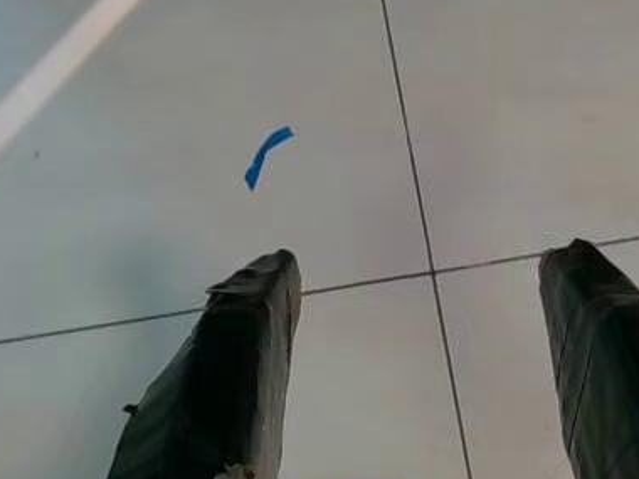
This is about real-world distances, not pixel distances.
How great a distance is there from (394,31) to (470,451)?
448 mm

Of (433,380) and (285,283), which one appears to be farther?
(433,380)

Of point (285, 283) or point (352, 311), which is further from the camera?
point (352, 311)

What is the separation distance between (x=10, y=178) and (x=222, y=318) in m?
0.774

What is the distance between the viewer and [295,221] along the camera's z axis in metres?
0.708

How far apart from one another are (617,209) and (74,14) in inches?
25.82

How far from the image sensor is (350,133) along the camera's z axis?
2.375 feet

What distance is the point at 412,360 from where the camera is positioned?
65.9 cm

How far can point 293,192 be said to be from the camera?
2.351 feet

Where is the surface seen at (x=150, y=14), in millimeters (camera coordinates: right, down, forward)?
(-200, -266, 801)

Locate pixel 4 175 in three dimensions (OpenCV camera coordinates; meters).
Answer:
(-0.354, -0.072, 0.779)

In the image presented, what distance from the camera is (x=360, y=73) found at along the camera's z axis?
741 millimetres

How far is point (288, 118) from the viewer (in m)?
0.741

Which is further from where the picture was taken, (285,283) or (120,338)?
(120,338)

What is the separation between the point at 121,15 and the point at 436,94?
387 mm

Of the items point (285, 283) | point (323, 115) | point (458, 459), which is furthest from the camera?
point (323, 115)

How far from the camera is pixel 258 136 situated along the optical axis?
0.741m

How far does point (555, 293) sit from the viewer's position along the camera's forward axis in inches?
3.83

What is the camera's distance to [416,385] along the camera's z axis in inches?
25.73

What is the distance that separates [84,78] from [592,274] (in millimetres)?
792

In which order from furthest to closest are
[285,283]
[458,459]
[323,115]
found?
[323,115] > [458,459] > [285,283]

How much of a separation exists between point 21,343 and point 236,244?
24.4 cm

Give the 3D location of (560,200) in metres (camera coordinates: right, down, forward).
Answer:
(0.244, -0.038, 0.674)
